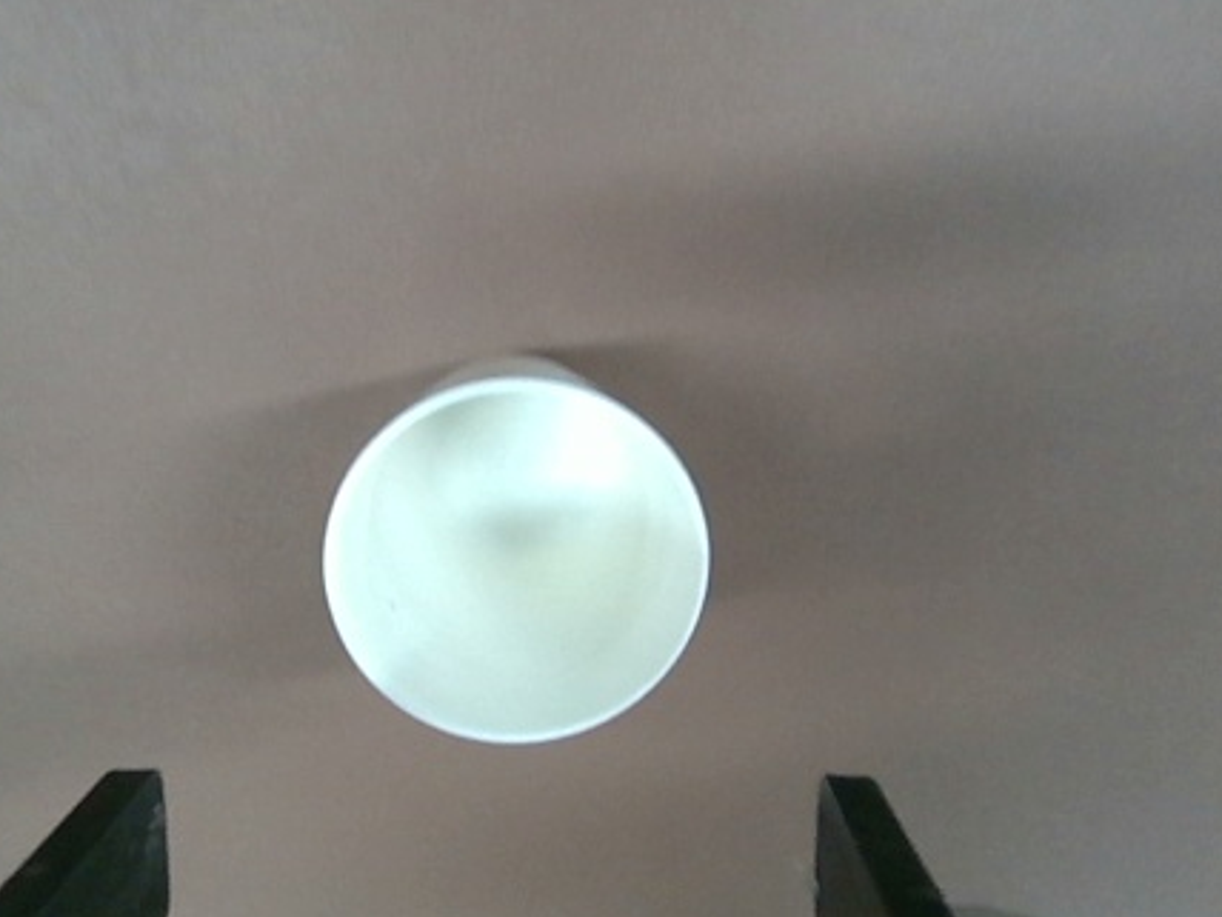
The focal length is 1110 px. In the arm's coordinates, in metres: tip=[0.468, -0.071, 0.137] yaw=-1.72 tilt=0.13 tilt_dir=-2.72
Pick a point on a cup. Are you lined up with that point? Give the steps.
Cup: pixel (521, 552)
Where the gripper would land: (484, 538)
Offset right in the picture ≈ 0.010 m
Offset up in the picture ≈ -0.005 m
Picture right, in the arm's axes = (cos(yaw), sin(yaw)) = (cos(-1.72), sin(-1.72)) = (-0.149, -0.989)
Picture up, in the arm's axes = (-sin(yaw), cos(yaw)) = (0.989, -0.149)
Move = offset right * picture right + offset up * picture up = 0.010 * (-0.149, -0.989) + (-0.005) * (0.989, -0.149) = (-0.006, -0.009) m
Target = tip + move = (0.468, -0.071) + (-0.006, -0.009) = (0.462, -0.080) m
Length of the move = sqrt((-0.006)^2 + (-0.009)^2) = 0.011 m
Lined up (within 0.02 m)? 0.011 < 0.02, so yes
